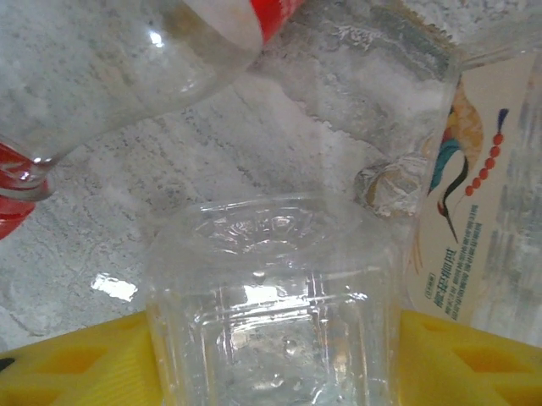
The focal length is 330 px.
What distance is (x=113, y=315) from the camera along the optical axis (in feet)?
0.396

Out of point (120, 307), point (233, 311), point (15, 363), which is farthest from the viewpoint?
point (120, 307)

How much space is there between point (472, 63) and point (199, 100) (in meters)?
0.098

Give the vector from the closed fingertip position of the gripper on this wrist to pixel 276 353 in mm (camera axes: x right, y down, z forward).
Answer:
(-1, 13, 13)

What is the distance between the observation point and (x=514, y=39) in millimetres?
119

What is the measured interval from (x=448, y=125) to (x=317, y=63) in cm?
5.4

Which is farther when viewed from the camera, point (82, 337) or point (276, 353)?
point (276, 353)

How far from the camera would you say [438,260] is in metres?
0.133

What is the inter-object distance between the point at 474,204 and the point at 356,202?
4.9cm

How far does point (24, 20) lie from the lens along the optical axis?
99 millimetres

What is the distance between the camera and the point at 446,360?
0.062m

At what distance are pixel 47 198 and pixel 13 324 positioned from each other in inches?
1.92

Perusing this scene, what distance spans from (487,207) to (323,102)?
7.9 centimetres

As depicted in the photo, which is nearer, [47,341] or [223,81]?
[47,341]

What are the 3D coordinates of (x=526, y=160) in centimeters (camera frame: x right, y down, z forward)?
(9.9, -1.7, 12.9)

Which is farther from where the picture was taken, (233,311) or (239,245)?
(239,245)

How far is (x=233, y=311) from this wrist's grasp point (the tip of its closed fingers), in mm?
16

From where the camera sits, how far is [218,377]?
99 mm

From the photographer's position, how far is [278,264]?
113 mm

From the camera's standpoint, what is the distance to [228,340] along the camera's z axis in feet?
0.327

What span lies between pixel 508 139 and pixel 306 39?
0.284 feet

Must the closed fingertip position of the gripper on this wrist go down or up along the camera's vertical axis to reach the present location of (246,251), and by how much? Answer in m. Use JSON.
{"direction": "up", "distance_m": 0.018}

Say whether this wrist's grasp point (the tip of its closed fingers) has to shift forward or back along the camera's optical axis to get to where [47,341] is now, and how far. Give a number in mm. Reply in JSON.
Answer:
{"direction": "back", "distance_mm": 22}

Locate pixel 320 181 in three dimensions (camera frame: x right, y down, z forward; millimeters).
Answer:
(16, -8, 120)

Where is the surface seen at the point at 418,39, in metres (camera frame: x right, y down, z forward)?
(0.050, -0.057, 0.114)

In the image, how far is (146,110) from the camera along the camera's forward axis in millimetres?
108

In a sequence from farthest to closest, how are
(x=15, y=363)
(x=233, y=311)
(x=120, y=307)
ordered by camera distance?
(x=120, y=307) → (x=233, y=311) → (x=15, y=363)
